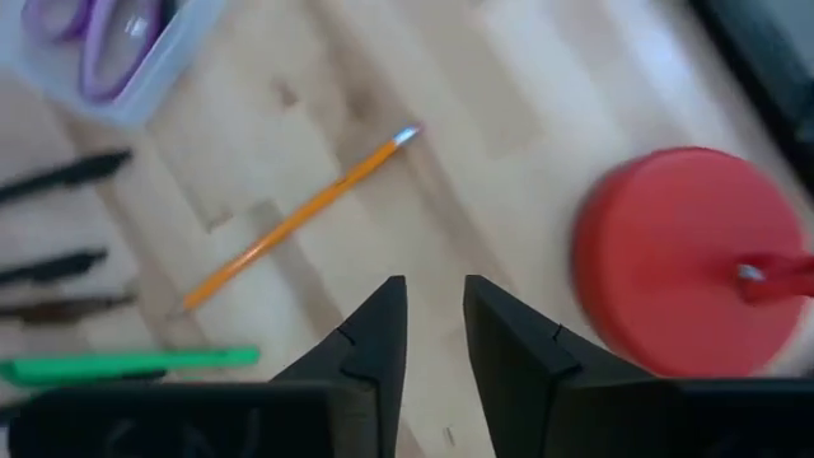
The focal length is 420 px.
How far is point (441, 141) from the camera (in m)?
0.28
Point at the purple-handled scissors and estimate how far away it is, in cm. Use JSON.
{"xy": [117, 24], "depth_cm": 25.5}
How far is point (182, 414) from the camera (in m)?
0.03
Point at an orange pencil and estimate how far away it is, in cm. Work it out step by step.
Position in the image: (213, 284)
Edge pixels: (183, 307), (416, 126)
Size in the image = √((416 − 183)² + (307 − 126)²) = 295 px
Physical size ≈ 18.2 cm
Depth = focal length × physical size / size in the image = 420 × 18.2 / 295 = 25.9 cm
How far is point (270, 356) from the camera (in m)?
0.25
